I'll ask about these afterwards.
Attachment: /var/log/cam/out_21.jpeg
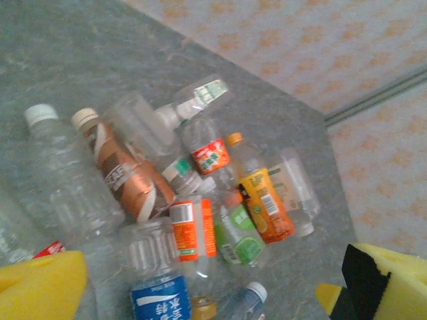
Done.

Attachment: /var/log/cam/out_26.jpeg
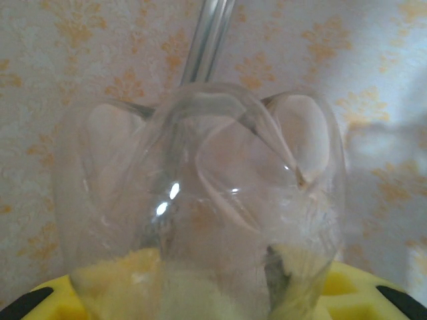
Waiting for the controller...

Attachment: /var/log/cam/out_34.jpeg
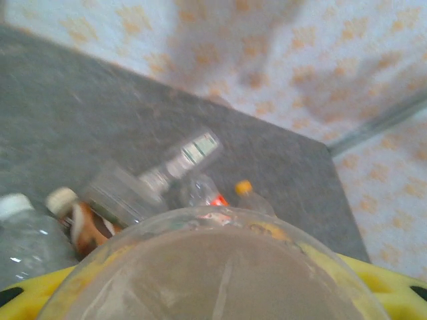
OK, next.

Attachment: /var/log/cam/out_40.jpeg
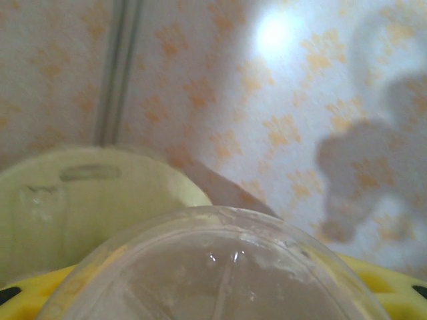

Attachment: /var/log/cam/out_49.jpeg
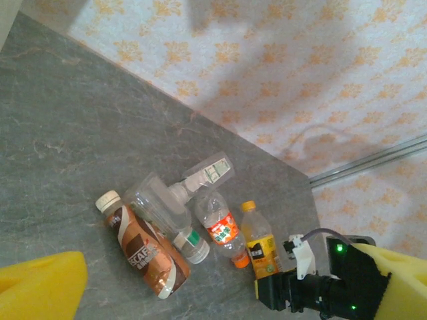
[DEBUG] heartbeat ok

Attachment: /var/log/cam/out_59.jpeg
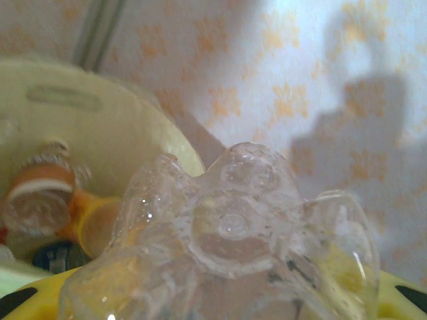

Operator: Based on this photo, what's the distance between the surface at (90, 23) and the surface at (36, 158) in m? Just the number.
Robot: 0.223
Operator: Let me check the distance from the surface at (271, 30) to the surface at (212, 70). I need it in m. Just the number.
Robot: 0.097
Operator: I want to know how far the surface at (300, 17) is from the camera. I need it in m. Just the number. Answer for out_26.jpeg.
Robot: 0.328
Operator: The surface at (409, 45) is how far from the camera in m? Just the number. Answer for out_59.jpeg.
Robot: 0.298
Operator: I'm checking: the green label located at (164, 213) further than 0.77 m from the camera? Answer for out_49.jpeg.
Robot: no
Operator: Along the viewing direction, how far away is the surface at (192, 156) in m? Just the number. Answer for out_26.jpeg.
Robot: 0.221
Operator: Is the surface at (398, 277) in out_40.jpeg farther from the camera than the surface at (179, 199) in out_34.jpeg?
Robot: no
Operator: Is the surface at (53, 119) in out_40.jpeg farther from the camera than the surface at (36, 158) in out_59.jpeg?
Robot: yes
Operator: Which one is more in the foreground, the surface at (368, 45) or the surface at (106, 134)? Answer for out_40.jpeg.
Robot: surface at (368, 45)
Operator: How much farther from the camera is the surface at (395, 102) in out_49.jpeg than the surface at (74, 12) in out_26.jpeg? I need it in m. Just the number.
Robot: 0.425
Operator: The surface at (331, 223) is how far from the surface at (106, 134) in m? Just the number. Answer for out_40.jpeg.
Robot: 0.424
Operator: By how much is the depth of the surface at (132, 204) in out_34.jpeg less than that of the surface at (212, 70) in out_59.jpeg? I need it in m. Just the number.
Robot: 0.052
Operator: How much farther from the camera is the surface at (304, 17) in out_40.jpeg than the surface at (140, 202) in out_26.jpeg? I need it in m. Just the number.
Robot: 0.145
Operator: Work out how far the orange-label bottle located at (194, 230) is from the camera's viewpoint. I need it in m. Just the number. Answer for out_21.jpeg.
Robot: 0.336
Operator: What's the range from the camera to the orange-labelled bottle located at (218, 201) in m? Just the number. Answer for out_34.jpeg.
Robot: 0.405
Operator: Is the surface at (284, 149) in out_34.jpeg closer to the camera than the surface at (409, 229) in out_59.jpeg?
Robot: no
